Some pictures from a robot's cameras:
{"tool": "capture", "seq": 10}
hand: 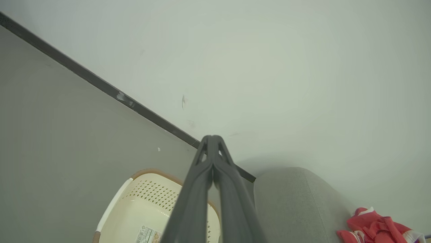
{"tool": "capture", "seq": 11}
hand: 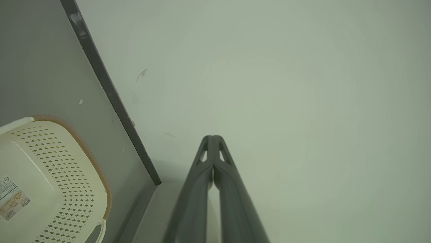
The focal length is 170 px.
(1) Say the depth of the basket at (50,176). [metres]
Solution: 0.384
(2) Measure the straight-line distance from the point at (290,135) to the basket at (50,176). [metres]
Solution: 0.722
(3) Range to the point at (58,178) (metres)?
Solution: 0.391
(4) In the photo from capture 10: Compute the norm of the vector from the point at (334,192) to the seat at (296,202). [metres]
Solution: 0.195
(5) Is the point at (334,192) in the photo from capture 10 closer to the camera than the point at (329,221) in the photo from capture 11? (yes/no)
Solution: Yes
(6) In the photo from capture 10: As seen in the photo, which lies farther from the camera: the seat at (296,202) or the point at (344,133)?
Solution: point at (344,133)
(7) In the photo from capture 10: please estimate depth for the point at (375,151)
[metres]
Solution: 0.673
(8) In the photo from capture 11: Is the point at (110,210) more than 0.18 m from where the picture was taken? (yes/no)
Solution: Yes
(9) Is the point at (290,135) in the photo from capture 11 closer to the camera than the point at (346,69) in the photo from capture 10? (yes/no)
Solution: No
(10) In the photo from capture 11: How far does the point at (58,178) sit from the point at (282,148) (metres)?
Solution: 0.704
